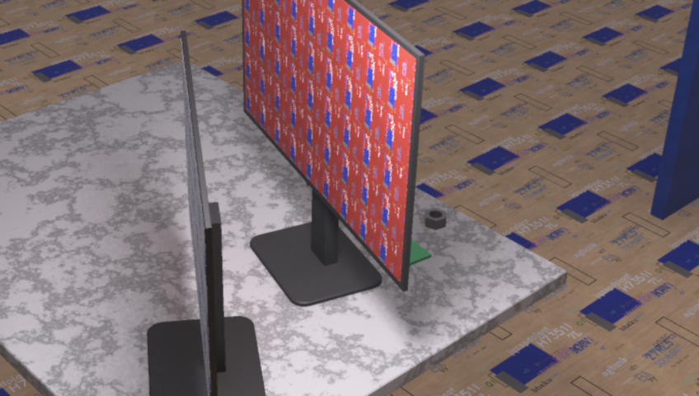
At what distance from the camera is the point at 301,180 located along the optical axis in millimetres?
2276

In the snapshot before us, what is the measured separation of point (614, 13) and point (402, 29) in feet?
3.026

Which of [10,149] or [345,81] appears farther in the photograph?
[10,149]

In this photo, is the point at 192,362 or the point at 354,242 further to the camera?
the point at 354,242

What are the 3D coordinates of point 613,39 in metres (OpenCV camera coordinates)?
(1.052, -0.632, 4.657)

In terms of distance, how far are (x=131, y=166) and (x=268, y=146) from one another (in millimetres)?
280

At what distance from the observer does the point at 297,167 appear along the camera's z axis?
2006 mm

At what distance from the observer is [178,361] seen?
70.47 inches

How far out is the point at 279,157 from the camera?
92.48 inches

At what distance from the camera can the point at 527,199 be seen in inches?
142.02

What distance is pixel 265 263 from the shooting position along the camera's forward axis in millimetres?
2019

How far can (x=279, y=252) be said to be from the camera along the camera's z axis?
2.048 meters

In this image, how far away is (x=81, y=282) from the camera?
77.57 inches

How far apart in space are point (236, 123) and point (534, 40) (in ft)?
7.897

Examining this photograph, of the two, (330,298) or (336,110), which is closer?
(336,110)

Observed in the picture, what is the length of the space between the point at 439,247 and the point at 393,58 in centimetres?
58.1

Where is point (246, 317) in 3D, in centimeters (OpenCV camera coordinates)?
(-16.7, 19.2, 188.9)

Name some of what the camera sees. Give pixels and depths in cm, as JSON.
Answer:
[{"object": "monitor", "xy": [335, 139], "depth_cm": 183.0}]
